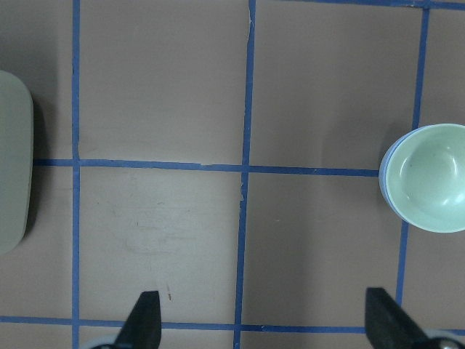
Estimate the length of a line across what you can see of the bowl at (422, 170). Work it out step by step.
Actual size ≈ 12.8 cm
Opposite edges: (421, 127), (421, 228)
Apparent size = 228 - 127 = 101 px
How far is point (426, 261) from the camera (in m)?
0.503
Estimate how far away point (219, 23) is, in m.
0.465
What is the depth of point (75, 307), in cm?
49.9
